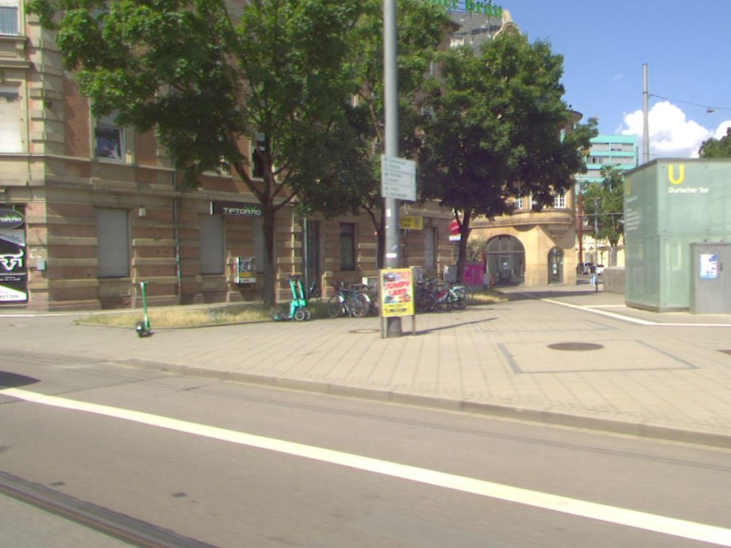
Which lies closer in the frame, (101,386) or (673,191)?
(101,386)

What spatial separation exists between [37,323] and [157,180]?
8736mm

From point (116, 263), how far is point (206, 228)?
13.0 ft

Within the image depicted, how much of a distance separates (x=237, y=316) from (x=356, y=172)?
302 inches

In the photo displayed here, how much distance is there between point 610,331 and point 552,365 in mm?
4147

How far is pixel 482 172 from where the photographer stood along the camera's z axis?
2638 cm

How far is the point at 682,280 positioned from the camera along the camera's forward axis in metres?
17.0

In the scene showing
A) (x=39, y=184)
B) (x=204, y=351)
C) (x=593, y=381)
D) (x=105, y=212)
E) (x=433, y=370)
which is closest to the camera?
(x=593, y=381)

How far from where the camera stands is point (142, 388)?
921cm

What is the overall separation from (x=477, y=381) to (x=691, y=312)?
1123 cm

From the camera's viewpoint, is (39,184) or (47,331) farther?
(39,184)

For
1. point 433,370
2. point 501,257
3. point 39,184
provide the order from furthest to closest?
point 501,257
point 39,184
point 433,370

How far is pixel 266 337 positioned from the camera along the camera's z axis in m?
13.6

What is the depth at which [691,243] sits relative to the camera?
16.3 metres

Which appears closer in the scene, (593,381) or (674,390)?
(674,390)

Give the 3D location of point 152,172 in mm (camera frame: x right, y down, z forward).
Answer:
(-7667, -3592, 25981)

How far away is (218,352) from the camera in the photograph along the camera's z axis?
11550 millimetres

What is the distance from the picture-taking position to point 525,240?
1879 inches

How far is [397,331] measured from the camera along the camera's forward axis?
12.6 meters

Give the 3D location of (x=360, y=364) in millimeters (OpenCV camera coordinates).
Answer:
(-33, 1249, 9586)

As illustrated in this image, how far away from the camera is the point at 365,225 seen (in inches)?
1361

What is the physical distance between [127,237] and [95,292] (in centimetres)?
226

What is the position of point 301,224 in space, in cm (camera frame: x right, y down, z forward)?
(-281, -221, 3132)
